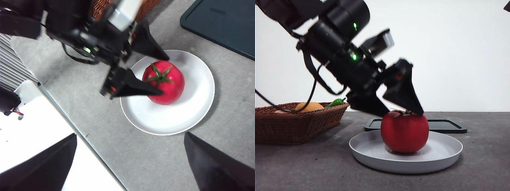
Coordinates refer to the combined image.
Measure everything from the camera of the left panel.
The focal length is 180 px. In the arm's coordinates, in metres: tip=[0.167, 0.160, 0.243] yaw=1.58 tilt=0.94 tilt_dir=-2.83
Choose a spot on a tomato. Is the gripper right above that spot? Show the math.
Tomato: pixel (163, 82)
Going straight down, the gripper lands at: (179, 172)
Error right in the image: about 0.001 m
Error up in the image: about 0.129 m
Image right, in the arm's axes = (cos(yaw), sin(yaw)) = (cos(1.58), sin(1.58)) = (-0.009, 1.000)
Image up, in the arm's axes = (-sin(yaw), cos(yaw)) = (-1.000, -0.009)
Move = error right * image right + error up * image up = 0.001 * (-0.009, 1.000) + 0.129 * (-1.000, -0.009) = (-0.129, 0.000) m
Goal = tip + move = (0.167, 0.160) + (-0.129, 0.000) = (0.038, 0.160) m
Distance to move = sqrt((-0.129)^2 + 0.000^2) = 0.129 m
Lined up (within 0.02 m)? 0.129 >= 0.02, so no
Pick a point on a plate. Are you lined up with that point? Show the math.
Plate: pixel (191, 112)
Going straight down, the gripper lands at: (179, 172)
Error right in the image: about 0.035 m
Error up in the image: about 0.102 m
Image right, in the arm's axes = (cos(yaw), sin(yaw)) = (cos(1.58), sin(1.58)) = (-0.009, 1.000)
Image up, in the arm's axes = (-sin(yaw), cos(yaw)) = (-1.000, -0.009)
Move = error right * image right + error up * image up = 0.035 * (-0.009, 1.000) + 0.102 * (-1.000, -0.009) = (-0.102, 0.034) m
Goal = tip + move = (0.167, 0.160) + (-0.102, 0.034) = (0.065, 0.194) m
Distance to move = sqrt((-0.102)^2 + 0.034^2) = 0.108 m
Lined up (within 0.02 m)? 0.108 >= 0.02, so no
